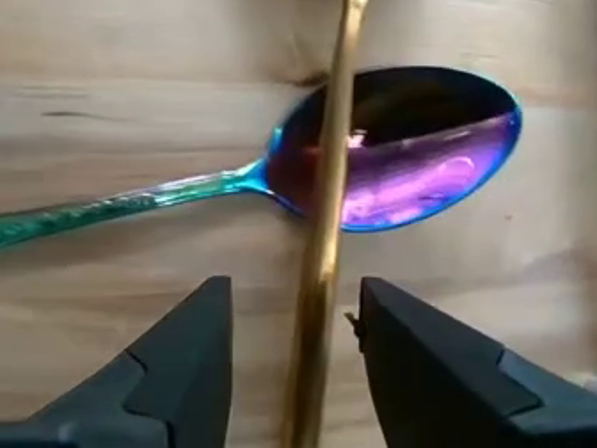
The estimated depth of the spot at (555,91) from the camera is 15 centimetres.
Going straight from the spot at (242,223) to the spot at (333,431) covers 5 centimetres.
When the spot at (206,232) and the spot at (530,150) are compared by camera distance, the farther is the spot at (530,150).
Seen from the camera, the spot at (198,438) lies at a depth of 7 centimetres.
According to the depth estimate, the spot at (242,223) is 12 centimetres from the camera.
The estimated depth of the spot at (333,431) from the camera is 12 centimetres.
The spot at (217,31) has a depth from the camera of 12 centimetres.
